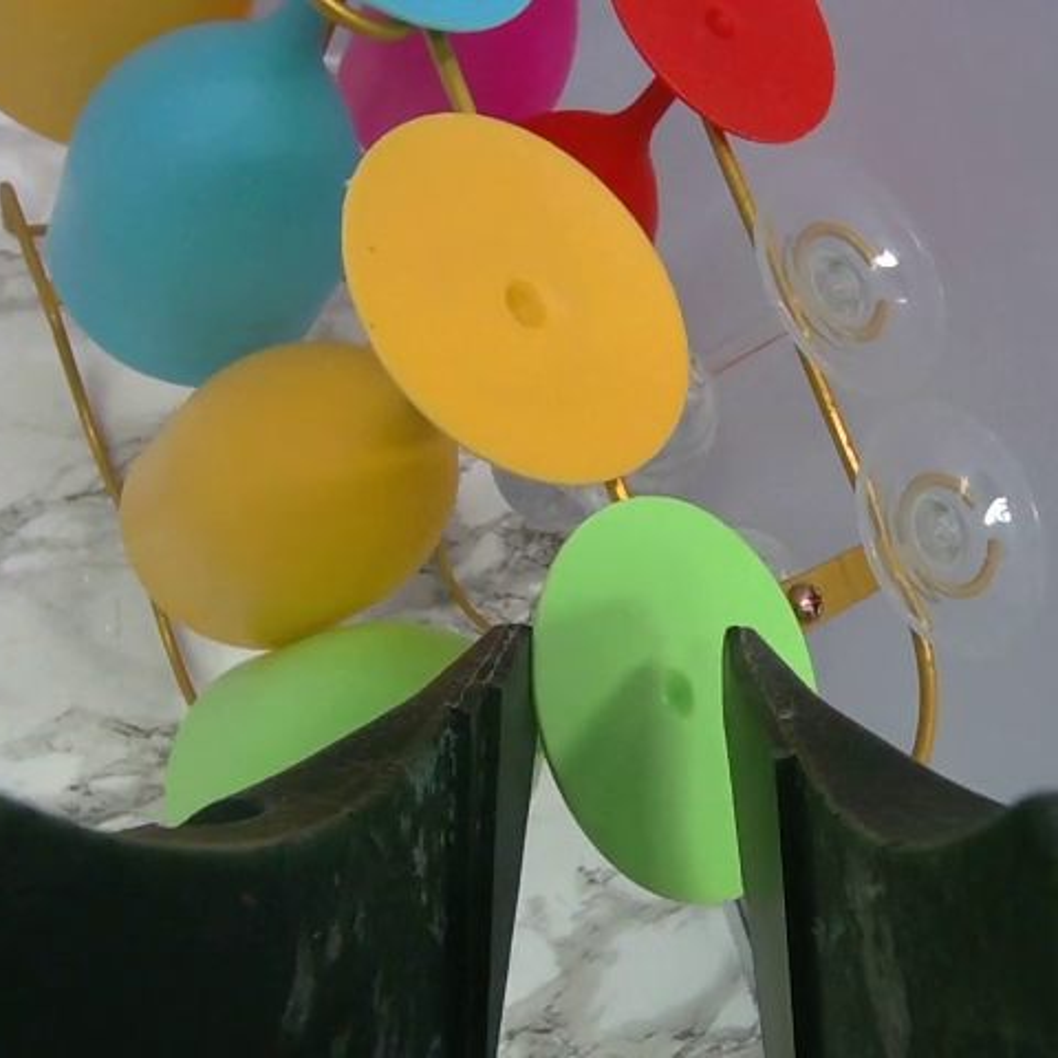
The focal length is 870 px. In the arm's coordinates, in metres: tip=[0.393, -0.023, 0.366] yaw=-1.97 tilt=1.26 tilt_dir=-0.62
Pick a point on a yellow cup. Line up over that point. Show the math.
Yellow cup: pixel (31, 56)
Going straight down, the gripper lands at: (622, 649)
Offset right in the picture ≈ -0.118 m
Offset up in the picture ≈ 0.169 m
Picture right, in the arm's axes = (cos(yaw), sin(yaw)) = (cos(-1.97), sin(-1.97)) = (-0.389, -0.921)
Picture up, in the arm's axes = (-sin(yaw), cos(yaw)) = (0.921, -0.389)
Move = offset right × picture right + offset up × picture up = -0.118 × (-0.389, -0.921) + 0.169 × (0.921, -0.389) = (0.202, 0.043) m
Goal = tip + move = (0.393, -0.023) + (0.202, 0.043) = (0.595, 0.020) m
Distance to move = √(0.202² + 0.043²) = 0.207 m
Already lined up (within 0.02 m)? 0.207 ≥ 0.02, so no
